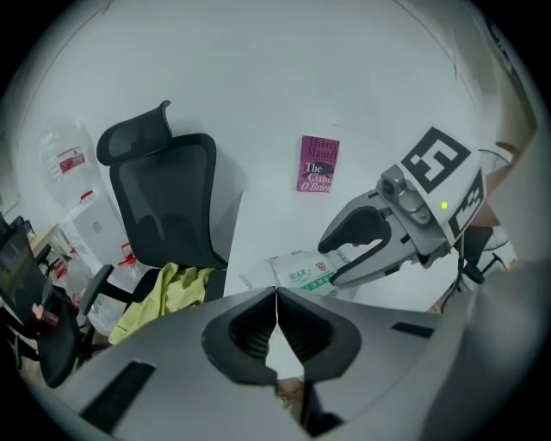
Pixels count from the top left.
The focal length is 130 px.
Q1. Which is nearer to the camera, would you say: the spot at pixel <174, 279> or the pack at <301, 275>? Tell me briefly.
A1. the pack at <301, 275>

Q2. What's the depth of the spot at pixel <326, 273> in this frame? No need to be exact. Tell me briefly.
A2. Roughly 20 cm.

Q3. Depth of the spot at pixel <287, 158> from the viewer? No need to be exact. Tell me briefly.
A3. Roughly 54 cm.

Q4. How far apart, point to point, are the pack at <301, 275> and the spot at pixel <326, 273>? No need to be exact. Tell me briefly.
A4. Close to 5 cm.

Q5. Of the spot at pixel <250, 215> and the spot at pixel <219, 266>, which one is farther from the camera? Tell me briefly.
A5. I think the spot at pixel <219, 266>.

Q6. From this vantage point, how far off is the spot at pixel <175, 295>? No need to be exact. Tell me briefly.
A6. Around 43 cm.

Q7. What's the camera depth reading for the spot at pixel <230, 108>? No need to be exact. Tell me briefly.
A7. The spot at pixel <230, 108> sits about 39 cm away.

